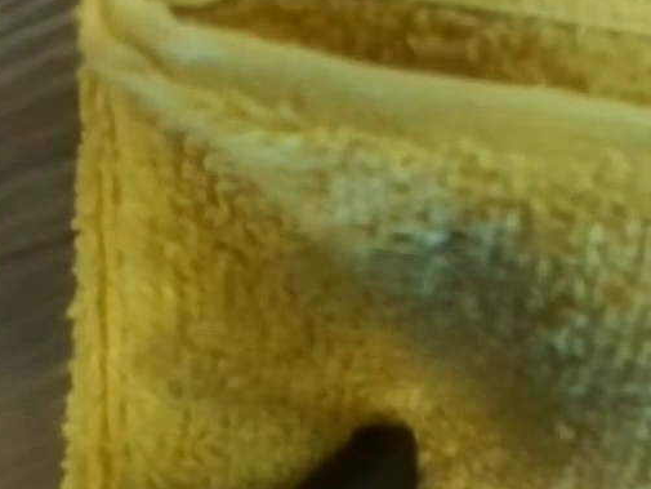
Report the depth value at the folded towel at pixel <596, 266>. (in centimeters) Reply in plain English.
12.3 cm.
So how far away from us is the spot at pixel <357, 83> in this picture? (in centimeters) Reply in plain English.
I'd say 12.0 cm.
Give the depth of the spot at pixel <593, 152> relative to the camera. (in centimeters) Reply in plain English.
Estimated at 12.0 cm.
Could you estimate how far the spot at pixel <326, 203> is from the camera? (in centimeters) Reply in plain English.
12.3 cm.
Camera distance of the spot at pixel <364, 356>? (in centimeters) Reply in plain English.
About 13.4 cm from the camera.
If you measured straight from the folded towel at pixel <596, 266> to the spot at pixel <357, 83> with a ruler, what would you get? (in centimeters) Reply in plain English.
About 3.9 cm.
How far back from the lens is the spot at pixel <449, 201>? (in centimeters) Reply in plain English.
12.2 cm, roughly.
